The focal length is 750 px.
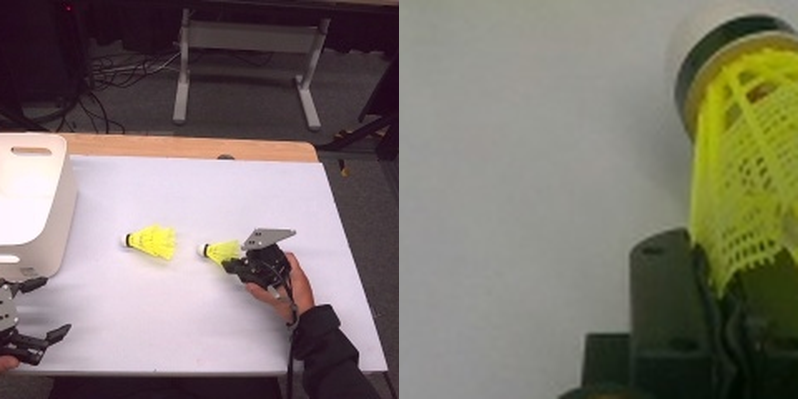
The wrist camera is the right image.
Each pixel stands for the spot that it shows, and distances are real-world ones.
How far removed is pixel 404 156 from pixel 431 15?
0.132 ft

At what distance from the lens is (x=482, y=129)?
0.518ft

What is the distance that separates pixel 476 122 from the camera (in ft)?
0.52

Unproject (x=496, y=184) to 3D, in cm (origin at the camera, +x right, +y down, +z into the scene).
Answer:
(-2.0, -0.3, 15.0)

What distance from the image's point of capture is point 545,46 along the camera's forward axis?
6.66 inches

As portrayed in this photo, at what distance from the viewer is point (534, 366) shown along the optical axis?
129 millimetres

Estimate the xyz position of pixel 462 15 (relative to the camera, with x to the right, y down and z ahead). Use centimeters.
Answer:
(-3.1, -4.2, 17.7)

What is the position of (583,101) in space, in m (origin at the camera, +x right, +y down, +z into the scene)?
(-0.003, -0.020, 0.160)

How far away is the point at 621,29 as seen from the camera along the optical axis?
0.557ft

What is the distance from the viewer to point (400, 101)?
0.16 meters

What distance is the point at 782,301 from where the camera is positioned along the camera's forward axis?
8.4 cm

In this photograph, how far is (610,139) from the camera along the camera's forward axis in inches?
6.04

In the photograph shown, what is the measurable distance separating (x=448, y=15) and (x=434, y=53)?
0.01m

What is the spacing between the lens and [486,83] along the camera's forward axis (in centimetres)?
16.5
